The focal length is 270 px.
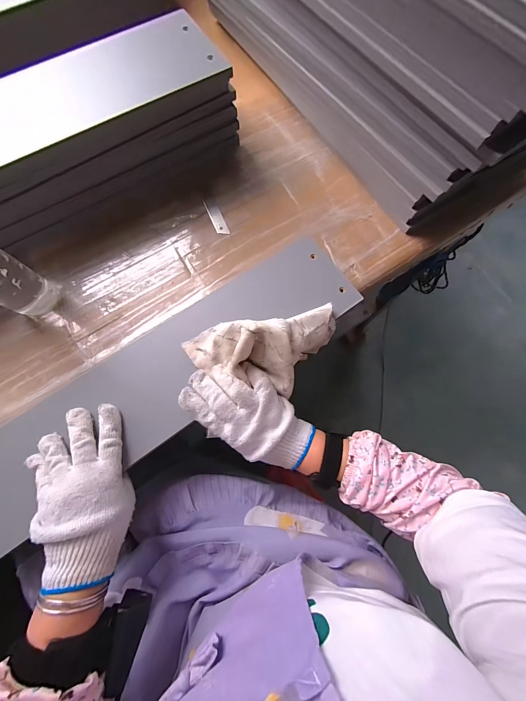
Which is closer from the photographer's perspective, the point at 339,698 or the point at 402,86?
the point at 339,698

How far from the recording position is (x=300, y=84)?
17.41 inches

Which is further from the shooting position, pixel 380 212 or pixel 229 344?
pixel 380 212

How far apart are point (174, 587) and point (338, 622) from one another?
255 mm

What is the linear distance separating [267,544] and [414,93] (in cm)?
56.6

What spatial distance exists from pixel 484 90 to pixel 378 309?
76.8cm

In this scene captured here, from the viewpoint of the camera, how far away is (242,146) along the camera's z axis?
0.459 metres

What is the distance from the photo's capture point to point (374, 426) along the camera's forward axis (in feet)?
3.645

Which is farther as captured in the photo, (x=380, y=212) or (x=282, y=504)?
(x=380, y=212)

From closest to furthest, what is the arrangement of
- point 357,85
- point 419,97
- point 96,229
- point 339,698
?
point 339,698 < point 419,97 < point 357,85 < point 96,229

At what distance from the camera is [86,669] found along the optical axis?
0.773ft

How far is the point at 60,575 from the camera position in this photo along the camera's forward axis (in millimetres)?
252

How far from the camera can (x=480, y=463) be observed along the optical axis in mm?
1129

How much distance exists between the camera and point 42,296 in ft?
1.188

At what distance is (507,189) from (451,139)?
0.810ft

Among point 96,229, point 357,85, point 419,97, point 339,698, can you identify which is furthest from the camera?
point 96,229

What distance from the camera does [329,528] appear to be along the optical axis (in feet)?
1.218

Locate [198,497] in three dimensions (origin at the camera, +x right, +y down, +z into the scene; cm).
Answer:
(-8.8, 20.1, 37.5)

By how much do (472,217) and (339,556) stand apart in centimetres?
54.8

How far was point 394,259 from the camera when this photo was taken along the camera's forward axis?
41.0 cm

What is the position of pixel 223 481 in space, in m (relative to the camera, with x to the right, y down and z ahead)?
(-0.057, 0.187, 0.390)

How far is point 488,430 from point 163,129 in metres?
1.474

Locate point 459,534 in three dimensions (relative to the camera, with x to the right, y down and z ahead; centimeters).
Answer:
(17.3, 16.3, 24.1)
